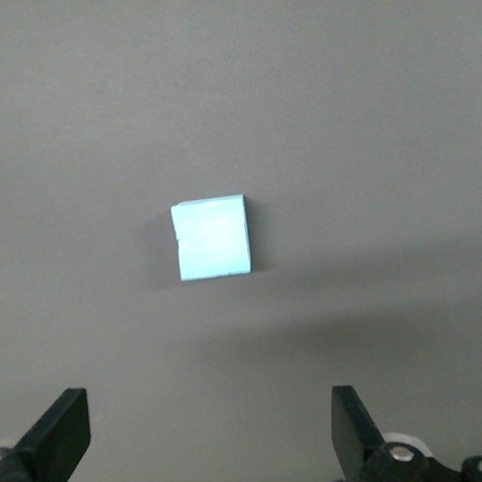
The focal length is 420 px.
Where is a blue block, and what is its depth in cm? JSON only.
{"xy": [209, 225], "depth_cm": 33.8}
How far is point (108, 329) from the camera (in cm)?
42.0
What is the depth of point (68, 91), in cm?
37.4
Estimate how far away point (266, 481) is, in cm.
45.1
